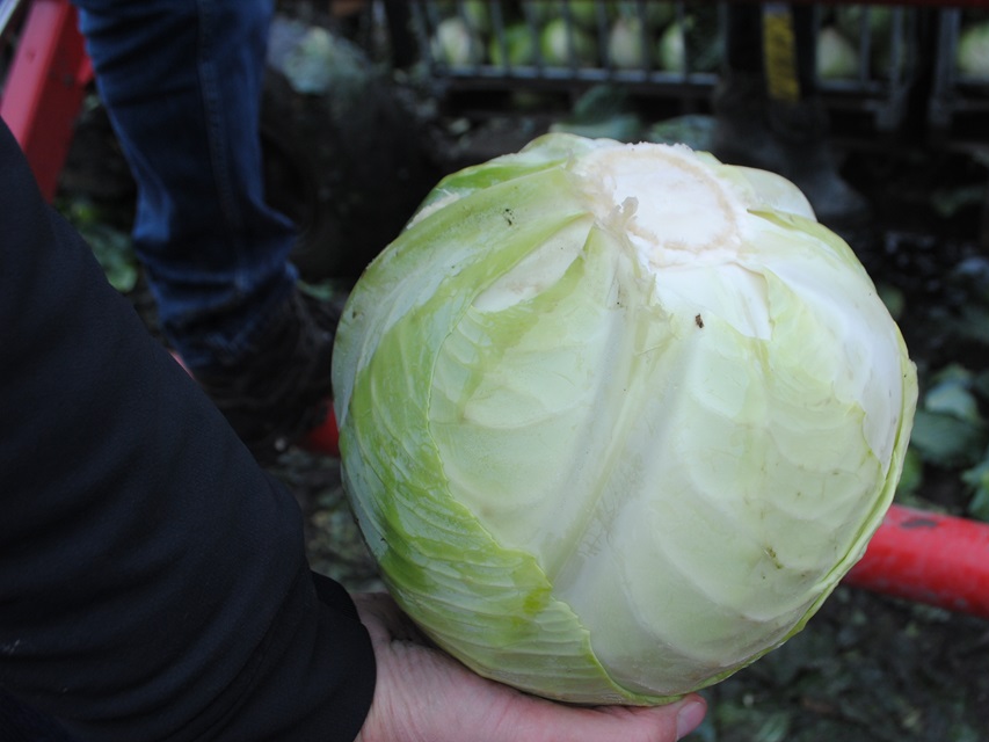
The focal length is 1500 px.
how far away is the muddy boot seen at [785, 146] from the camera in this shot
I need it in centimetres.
185.5 centimetres
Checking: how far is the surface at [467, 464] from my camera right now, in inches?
38.6 inches
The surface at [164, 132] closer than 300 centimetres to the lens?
yes
